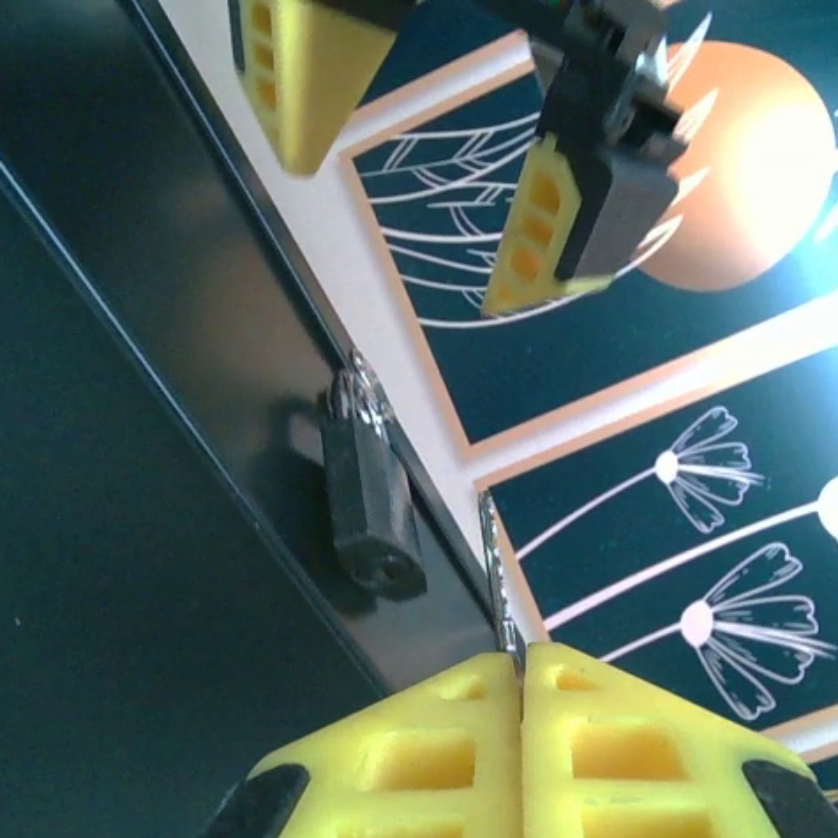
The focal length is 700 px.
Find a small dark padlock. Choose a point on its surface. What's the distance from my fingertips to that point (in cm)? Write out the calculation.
Where the fingertips would meet: at (517, 687), depth ≈ 9.3 cm
Small dark padlock: at (367, 480), depth ≈ 13.5 cm
Forward = object depth − fingertip depth = 13.5 − 9.3 = 4.2 cm
Right of the fingertips ≈ -2.8 cm
Down from the fingertips ≈ -2.5 cm
Total distance = √(forward² + right² + down²) = √(4.2² + (-2.8)² + (-2.5)²) = 5.6 cm
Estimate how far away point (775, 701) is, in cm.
64.6
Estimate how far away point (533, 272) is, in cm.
20.3
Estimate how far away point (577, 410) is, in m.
0.664
